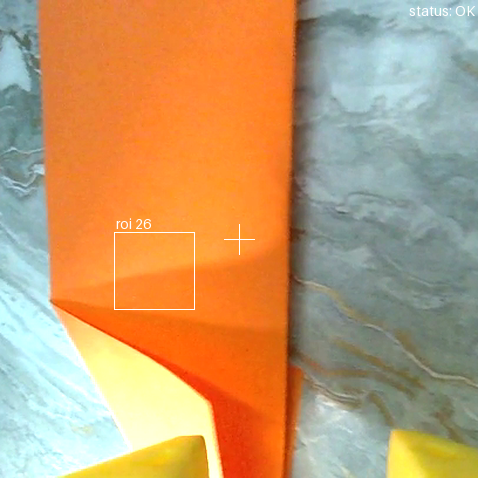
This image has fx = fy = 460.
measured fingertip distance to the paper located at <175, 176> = 3.0 inches
